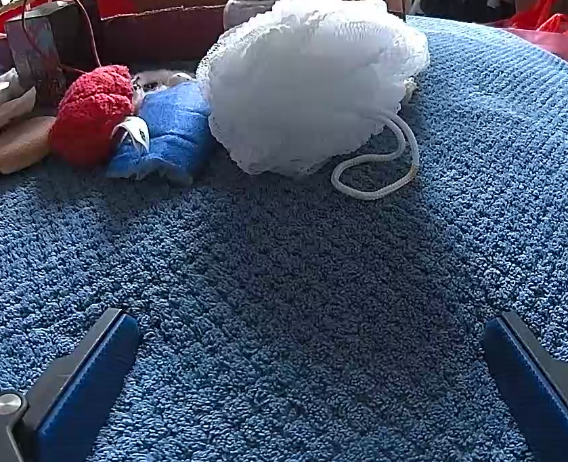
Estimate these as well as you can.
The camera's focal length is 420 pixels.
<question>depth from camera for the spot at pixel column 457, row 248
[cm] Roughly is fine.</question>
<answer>About 13 cm from the camera.</answer>
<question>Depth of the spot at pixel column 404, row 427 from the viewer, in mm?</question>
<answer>About 86 mm from the camera.</answer>
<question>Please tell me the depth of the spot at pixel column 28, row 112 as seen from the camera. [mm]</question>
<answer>About 197 mm.</answer>
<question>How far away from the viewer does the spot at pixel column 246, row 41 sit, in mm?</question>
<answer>I'd estimate 145 mm.</answer>
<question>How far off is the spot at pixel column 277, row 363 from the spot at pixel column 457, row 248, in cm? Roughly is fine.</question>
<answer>Roughly 7 cm in a straight line.</answer>
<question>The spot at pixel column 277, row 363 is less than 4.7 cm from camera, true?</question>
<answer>No.</answer>
